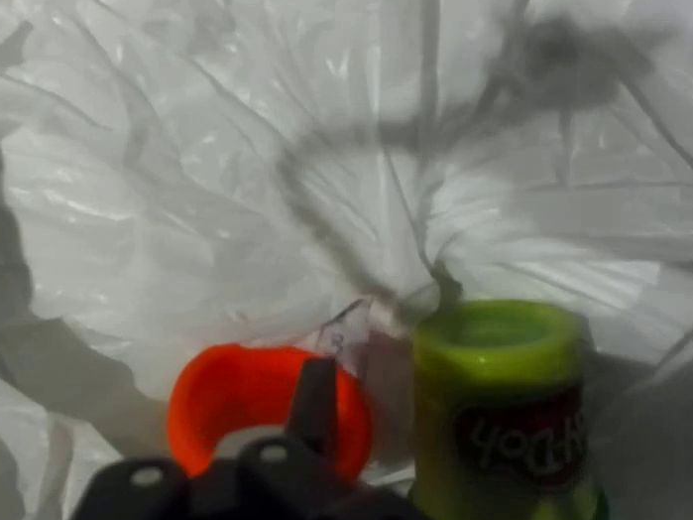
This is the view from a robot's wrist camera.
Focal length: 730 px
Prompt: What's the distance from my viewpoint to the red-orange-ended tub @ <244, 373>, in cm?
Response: 19.3 cm

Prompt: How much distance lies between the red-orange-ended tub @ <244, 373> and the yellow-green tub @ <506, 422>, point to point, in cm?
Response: 7.2 cm

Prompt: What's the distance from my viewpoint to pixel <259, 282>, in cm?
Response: 19.1 cm

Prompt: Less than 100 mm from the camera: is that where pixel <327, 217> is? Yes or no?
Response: no

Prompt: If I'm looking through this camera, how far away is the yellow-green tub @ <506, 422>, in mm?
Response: 156 mm

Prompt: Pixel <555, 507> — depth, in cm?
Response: 16.1 cm

